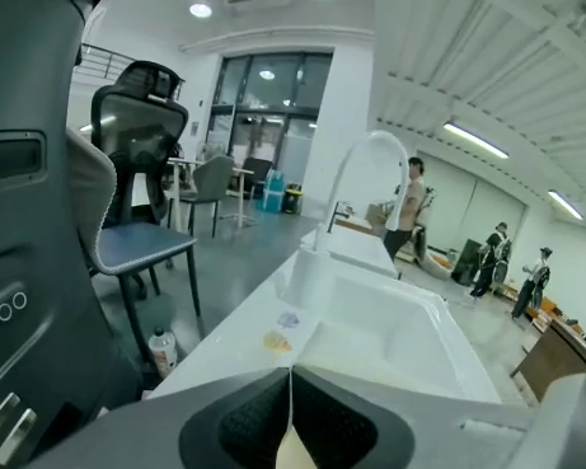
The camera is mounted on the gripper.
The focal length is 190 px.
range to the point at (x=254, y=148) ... 5.3m
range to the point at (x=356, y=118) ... 4.1m
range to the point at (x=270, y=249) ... 2.1m
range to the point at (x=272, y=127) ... 5.0m
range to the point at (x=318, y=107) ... 4.6m
